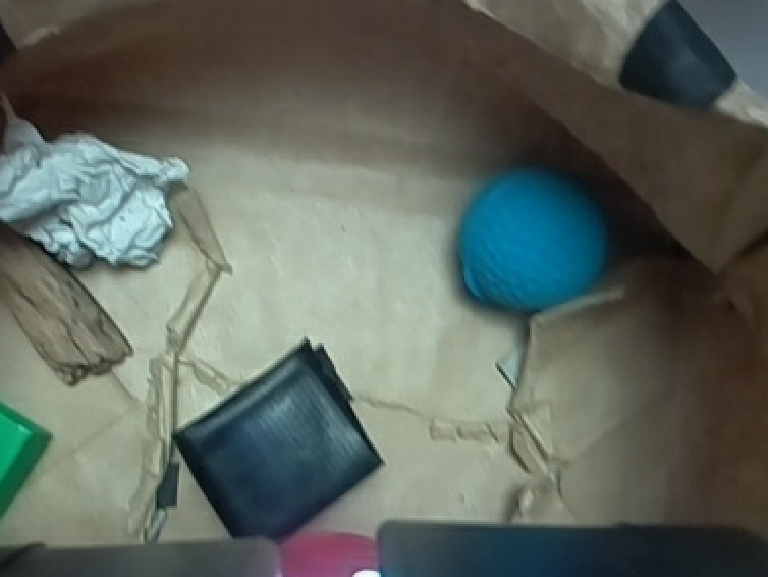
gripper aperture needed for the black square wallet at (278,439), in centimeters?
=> Approximately 4.7cm
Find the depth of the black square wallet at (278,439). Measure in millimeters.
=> Approximately 185mm
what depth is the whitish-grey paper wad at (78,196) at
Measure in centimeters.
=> Approximately 17.8cm
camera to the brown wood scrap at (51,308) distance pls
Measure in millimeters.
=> Approximately 190mm
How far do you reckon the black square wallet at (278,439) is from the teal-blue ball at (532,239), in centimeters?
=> Approximately 8.8cm
